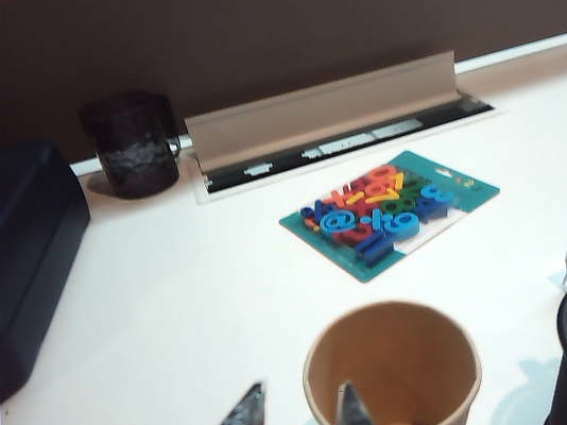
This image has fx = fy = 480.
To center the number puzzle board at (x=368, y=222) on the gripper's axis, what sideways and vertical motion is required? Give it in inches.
right: 0.9 in / down: 5.4 in

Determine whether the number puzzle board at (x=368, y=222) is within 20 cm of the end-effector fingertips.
no

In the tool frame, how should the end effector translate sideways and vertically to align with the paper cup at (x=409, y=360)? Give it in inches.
right: 1.5 in / down: 4.2 in

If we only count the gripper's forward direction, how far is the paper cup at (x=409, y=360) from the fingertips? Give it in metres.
0.115 m

